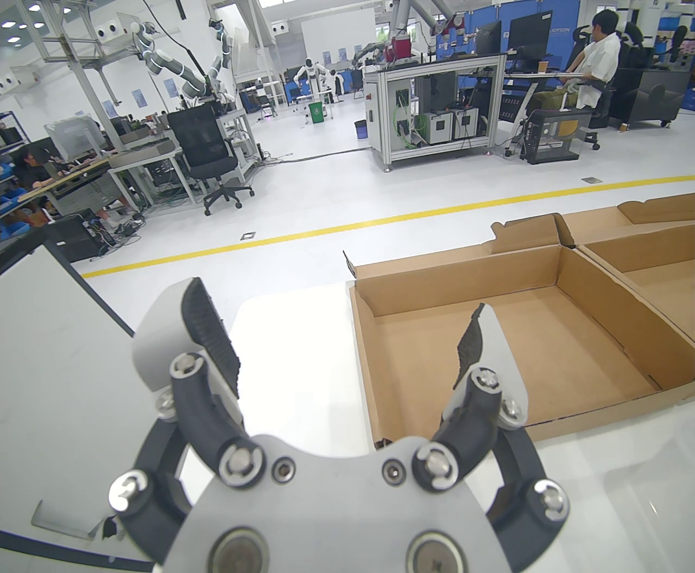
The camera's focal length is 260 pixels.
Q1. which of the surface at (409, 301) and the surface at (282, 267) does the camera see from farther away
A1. The surface at (282, 267)

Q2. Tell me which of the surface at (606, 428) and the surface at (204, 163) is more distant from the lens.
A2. The surface at (204, 163)

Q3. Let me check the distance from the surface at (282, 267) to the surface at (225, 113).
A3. 2.76 m

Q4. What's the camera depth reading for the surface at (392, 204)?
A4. 2.34 m

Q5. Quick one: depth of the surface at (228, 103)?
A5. 3.55 m

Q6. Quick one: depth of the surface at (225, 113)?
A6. 3.27 m

